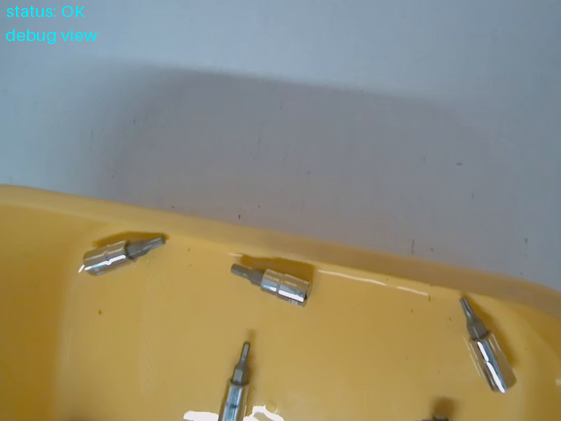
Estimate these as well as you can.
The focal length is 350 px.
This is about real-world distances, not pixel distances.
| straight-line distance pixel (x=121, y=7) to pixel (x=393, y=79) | 0.137 m |
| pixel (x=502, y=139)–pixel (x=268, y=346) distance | 0.138 m |
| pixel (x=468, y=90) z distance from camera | 0.154 m |
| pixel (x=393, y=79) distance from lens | 0.160 m |
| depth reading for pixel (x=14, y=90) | 0.190 m |
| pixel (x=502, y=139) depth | 0.150 m |
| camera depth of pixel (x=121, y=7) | 0.183 m |
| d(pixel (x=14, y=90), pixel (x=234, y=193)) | 0.125 m |
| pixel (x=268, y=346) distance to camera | 0.165 m |
